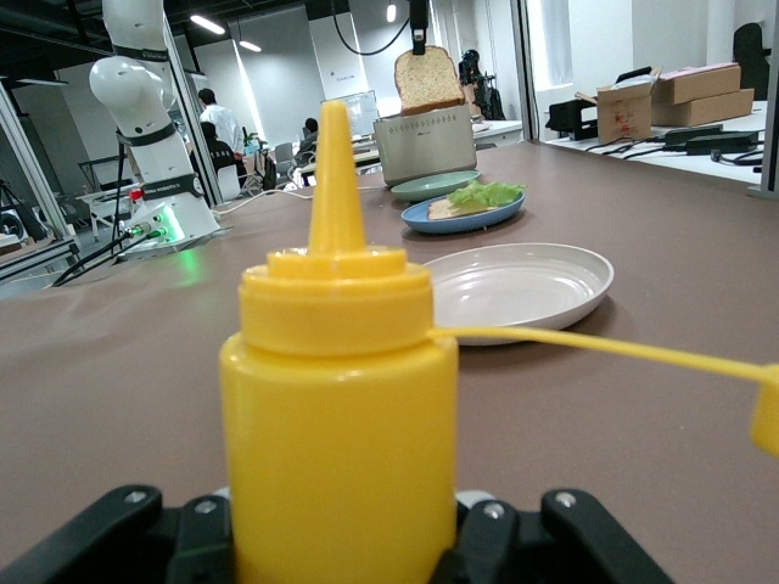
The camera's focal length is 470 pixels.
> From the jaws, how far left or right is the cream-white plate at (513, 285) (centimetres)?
right 13.0 cm
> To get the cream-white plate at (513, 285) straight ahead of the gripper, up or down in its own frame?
up
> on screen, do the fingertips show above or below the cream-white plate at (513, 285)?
below
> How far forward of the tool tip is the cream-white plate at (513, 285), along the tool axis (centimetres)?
~29.5 cm
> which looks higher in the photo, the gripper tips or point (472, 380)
point (472, 380)
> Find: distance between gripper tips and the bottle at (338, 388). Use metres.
~0.093 m
